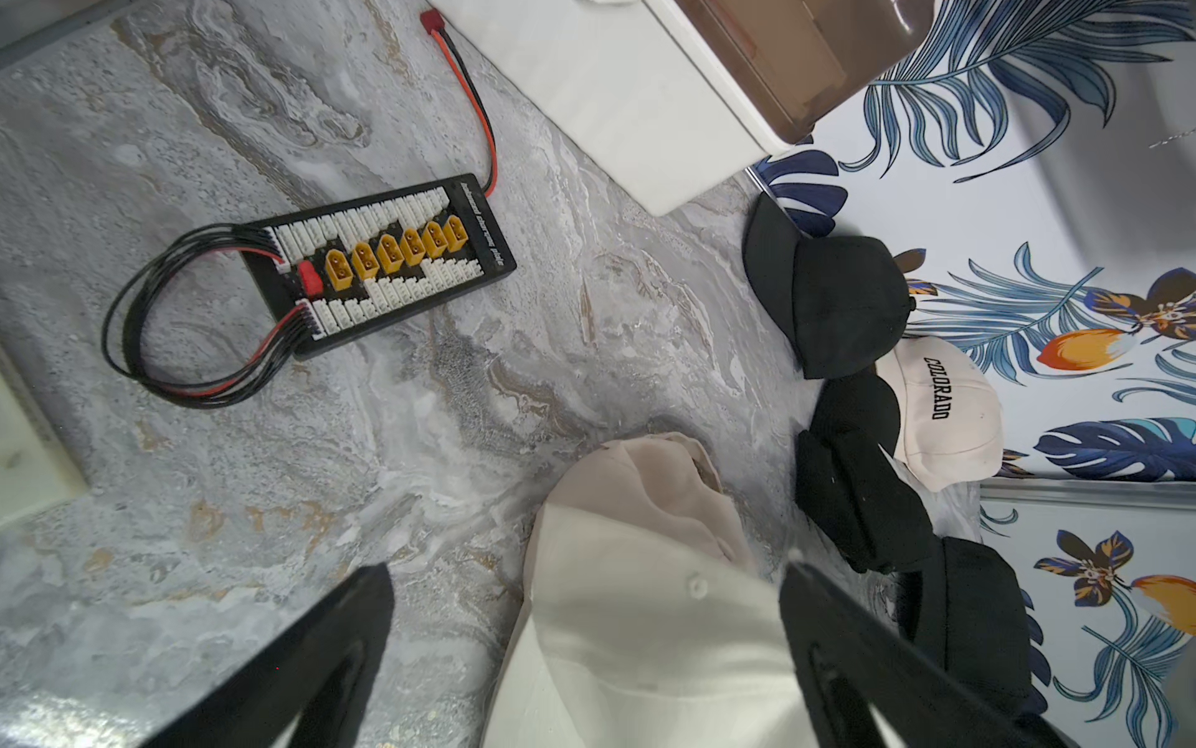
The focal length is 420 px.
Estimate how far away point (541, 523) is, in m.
0.249
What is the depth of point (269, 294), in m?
0.209
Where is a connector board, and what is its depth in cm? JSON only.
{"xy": [388, 253], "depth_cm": 24.1}
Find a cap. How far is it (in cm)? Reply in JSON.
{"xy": [953, 437], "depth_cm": 55.4}
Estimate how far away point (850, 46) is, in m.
0.226
